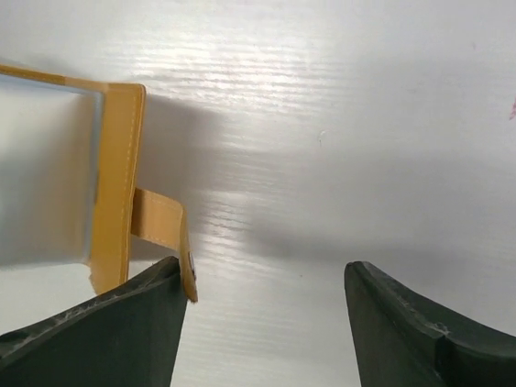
sideways offset of the card holder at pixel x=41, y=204 from fingertips: left by 11.4 cm
jaw tips to the card holder forward along the tool axis: 5.0 cm
